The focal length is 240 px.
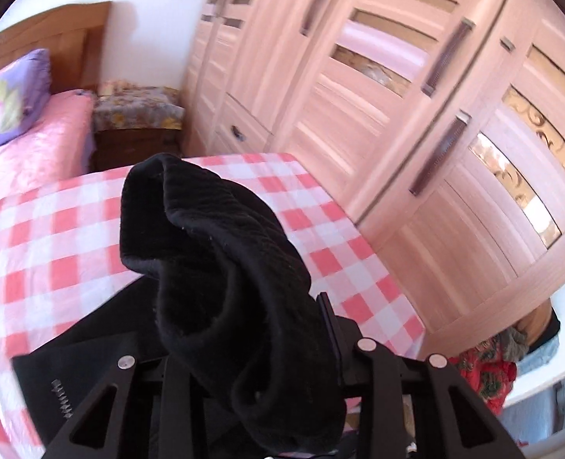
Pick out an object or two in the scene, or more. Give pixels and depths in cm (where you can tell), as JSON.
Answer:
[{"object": "black pants", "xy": [222, 257]}, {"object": "purple pillow", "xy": [10, 101]}, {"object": "wardrobe", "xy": [420, 120], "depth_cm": 37.9}, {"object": "red-and-white checked bed", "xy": [51, 249]}, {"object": "nightstand", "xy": [136, 140], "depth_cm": 119.7}, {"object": "wooden headboard", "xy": [58, 43]}]

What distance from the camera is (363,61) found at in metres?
0.432

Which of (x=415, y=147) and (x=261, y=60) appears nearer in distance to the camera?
(x=415, y=147)

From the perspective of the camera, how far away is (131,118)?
1.077 m

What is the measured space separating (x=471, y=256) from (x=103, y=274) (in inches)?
25.04

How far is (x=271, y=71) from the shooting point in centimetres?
67.9

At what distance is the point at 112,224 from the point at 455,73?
679 millimetres

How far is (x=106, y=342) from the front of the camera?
0.210 meters

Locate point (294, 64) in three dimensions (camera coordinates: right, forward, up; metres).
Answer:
(0.034, 0.592, 0.494)

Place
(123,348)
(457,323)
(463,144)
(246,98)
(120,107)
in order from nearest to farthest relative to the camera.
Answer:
(123,348) < (463,144) < (457,323) < (246,98) < (120,107)

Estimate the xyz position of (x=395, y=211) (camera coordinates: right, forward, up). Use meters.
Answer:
(0.242, 0.474, 0.040)

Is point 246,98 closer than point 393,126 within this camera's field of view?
No

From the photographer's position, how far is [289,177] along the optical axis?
611 mm

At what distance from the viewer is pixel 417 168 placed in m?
0.413

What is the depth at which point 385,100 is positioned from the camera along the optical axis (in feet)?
1.398

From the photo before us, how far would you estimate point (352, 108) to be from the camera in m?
0.496

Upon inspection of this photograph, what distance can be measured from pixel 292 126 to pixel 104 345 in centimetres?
68.4

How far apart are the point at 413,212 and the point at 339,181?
206 millimetres
